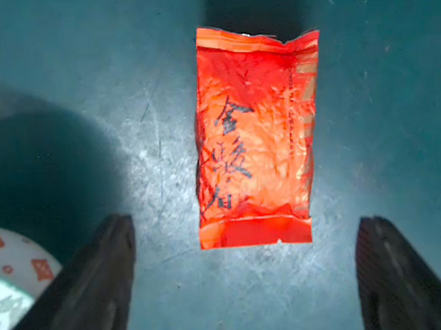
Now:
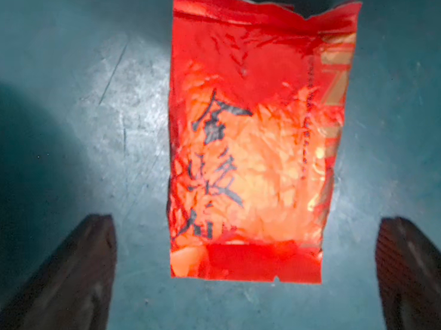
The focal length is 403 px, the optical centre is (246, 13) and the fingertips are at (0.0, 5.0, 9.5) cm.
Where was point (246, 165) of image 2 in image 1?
[252, 148]
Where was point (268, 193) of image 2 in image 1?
[268, 167]
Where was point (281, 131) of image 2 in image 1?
[274, 121]
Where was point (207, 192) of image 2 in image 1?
[226, 170]
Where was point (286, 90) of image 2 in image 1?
[275, 92]
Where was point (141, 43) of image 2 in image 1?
[171, 74]
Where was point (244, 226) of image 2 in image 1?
[253, 195]
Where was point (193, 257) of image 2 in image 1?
[216, 232]
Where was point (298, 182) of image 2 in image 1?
[288, 157]
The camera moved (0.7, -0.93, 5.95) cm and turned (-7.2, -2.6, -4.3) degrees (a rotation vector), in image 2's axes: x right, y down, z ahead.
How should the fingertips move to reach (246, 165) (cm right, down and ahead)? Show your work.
In image 1: (252, 148)
Lens distortion: small
Corrected for the turn = (252, 148) rotated by (7.2, 2.6, 4.3) degrees = (262, 95)
Parallax in y = 95 - 165 = -70 px
Pixels from centre = 95 - 13 = 82 px
Depth = (focal length * move down - pixels from centre * move ahead) / parallax = (403 * (-0.93) - 82 * 5.95) / (-70) = (-374.79 - 487.9) / (-70) = -862.69 / (-70) = 12.3 cm
Right of the camera ~ 0.0 cm
Down from the camera ~ 4.3 cm
Offset = (right, down, depth) - fingertips = (0.0, 4.3, 12.3) - (0.0, 5.0, 9.5) = (0.0, -0.7, 2.8) cm
Would the fingertips close on that exact spot? no
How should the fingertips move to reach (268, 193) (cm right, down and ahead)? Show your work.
In image 1: (268, 167)
Lens distortion: small
Corrected for the turn = (268, 167) rotated by (7.2, 2.6, 4.3) degrees = (276, 114)
Parallax in y = 114 - 193 = -79 px
Pixels from centre = 114 - 13 = 101 px
Depth = (focal length * move down - pixels from centre * move ahead) / parallax = (403 * (-0.93) - 101 * 5.95) / (-79) = (-374.79 - 600.95) / (-79) = -975.74 / (-79) = 12.4 cm
Right of the camera ~ 0.7 cm
Down from the camera ~ 5.2 cm
Offset = (right, down, depth) - fingertips = (0.7, 5.2, 12.4) - (0.0, 5.0, 9.5) = (0.7, 0.2, 2.9) cm
Would the fingertips close on that exact spot? no
